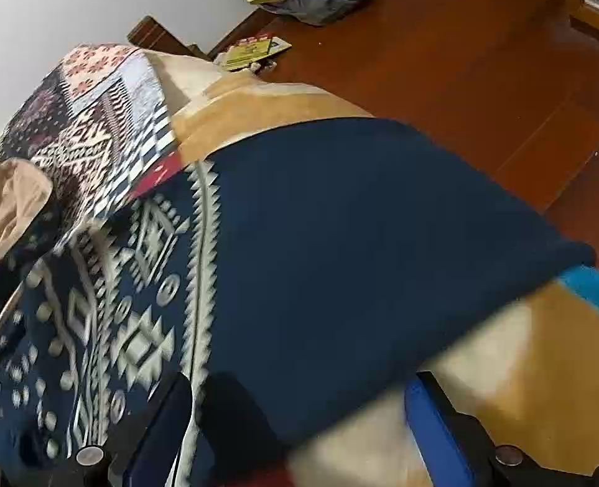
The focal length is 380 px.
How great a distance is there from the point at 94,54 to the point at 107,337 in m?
0.59

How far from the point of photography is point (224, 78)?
10.72 inches

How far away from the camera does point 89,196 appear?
1.149 feet

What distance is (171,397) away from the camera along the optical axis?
0.308ft

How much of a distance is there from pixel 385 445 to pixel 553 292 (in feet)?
0.28

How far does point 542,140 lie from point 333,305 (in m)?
0.71

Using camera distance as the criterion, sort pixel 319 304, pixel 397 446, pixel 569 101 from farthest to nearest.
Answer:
pixel 569 101
pixel 319 304
pixel 397 446

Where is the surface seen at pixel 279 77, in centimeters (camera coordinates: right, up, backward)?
(-6.0, 51.7, -111.7)

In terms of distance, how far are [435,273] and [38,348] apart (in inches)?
7.77

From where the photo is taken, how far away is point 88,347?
0.17 m

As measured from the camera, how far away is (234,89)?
0.832ft

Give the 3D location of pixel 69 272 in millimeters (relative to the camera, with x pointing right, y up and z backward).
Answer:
(-121, -12, -177)

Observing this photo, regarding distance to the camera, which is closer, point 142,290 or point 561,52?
point 142,290

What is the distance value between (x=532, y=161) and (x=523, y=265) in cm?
63.2

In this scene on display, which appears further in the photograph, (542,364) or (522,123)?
(522,123)

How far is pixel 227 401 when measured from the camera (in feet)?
0.38

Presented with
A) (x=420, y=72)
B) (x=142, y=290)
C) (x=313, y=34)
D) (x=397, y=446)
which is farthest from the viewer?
(x=313, y=34)

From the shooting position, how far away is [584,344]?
4.15 inches

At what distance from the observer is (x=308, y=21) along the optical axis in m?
1.11

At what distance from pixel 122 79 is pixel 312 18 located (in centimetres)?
86.5

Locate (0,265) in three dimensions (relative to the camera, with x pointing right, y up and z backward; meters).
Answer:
(-0.261, -0.011, -0.263)

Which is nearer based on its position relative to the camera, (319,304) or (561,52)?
(319,304)

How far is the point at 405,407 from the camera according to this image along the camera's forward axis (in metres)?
0.10
